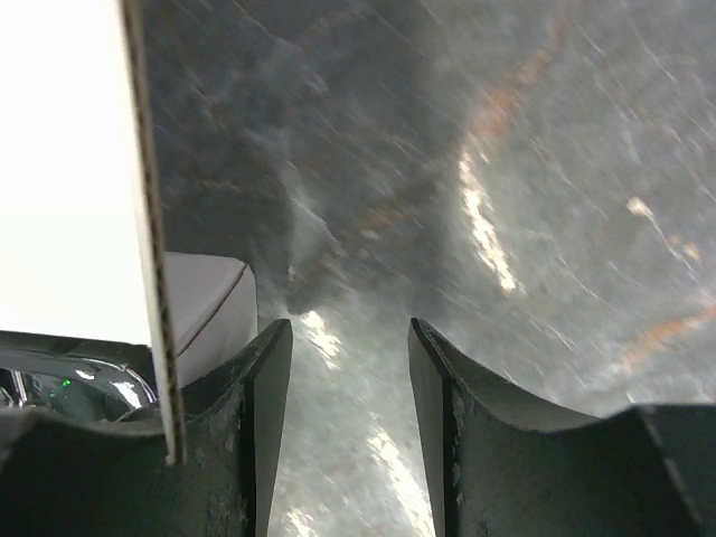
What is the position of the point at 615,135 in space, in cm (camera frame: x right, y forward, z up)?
(7.8, 12.9, 4.0)

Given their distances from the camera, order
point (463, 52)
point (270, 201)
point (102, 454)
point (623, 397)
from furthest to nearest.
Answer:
point (623, 397) > point (270, 201) > point (463, 52) > point (102, 454)

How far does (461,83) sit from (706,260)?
3.95 inches

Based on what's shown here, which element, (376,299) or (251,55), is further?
(376,299)

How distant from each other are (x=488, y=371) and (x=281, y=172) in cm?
8.6

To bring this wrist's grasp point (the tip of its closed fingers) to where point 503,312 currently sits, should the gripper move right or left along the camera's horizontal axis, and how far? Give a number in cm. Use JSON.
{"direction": "right", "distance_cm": 5.4}

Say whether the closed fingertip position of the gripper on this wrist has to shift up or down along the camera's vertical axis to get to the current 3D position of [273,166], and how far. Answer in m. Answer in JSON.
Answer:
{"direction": "up", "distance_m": 0.054}

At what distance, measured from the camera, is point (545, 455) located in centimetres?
4.6

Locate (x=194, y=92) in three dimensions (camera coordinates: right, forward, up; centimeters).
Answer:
(-4.9, 13.1, 5.4)

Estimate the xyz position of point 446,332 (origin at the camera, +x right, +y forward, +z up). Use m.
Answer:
(0.033, 0.159, -0.023)

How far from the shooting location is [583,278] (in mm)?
148

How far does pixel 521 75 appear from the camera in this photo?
12.4cm

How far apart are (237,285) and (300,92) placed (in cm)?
6.3

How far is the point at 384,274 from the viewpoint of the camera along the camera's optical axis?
0.151 metres

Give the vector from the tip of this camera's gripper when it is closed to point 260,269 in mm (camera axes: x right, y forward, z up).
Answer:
(-32, 4, 21)

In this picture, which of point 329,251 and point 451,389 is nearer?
point 451,389

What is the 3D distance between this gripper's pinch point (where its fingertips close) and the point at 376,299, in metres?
0.015

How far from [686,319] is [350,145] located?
0.429 feet

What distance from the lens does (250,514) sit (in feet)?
0.293

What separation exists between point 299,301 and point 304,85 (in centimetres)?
7.2

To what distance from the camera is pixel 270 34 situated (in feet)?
0.406

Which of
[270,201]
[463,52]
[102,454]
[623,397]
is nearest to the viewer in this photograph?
[102,454]

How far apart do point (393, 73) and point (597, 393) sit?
13.8 cm

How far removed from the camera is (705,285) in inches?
5.75

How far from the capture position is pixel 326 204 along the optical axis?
0.468 ft

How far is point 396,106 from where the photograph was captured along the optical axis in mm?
130

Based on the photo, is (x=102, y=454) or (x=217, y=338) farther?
(x=217, y=338)
